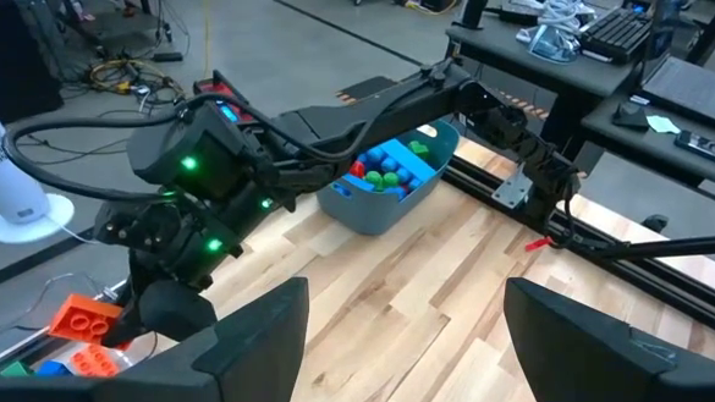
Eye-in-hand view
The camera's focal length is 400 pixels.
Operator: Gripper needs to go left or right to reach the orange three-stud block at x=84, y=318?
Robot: left
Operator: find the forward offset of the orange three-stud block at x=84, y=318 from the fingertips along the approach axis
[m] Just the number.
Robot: 0.201
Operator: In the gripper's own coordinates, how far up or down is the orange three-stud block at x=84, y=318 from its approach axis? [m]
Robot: down by 0.142
